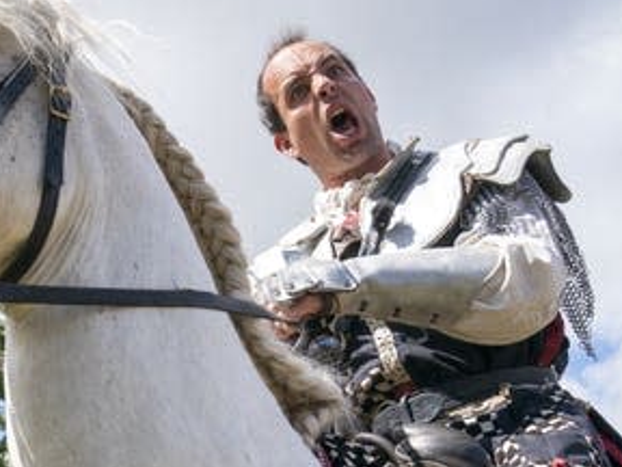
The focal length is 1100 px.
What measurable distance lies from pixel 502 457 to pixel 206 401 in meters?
1.13

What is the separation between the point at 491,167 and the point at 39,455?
1927mm

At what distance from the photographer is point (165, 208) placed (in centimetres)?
286

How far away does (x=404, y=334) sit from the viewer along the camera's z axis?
3691mm

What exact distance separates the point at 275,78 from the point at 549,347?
60.0 inches

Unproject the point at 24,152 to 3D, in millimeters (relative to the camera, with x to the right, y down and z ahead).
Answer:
(-682, -194, 2612)

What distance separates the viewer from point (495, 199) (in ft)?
12.2

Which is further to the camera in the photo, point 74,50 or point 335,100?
point 335,100

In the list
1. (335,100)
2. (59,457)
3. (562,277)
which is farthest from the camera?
(335,100)

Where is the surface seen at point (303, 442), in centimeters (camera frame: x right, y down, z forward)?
(-2, 55, 288)

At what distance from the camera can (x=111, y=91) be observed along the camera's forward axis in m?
3.06

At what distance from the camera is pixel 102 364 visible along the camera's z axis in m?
2.47

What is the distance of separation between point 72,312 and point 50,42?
730 mm

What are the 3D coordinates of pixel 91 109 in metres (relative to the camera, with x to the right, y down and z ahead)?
(-0.57, -0.32, 2.89)

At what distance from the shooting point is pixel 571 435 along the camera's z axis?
3.26m

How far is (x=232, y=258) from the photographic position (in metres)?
3.08

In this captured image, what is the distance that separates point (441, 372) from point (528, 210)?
2.03 feet

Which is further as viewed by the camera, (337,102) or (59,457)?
(337,102)

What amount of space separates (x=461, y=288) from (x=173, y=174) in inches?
34.7

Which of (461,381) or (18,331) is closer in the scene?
(18,331)

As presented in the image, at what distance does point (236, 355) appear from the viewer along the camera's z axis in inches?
108

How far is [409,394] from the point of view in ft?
12.1

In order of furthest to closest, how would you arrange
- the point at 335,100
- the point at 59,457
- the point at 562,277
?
the point at 335,100 → the point at 562,277 → the point at 59,457
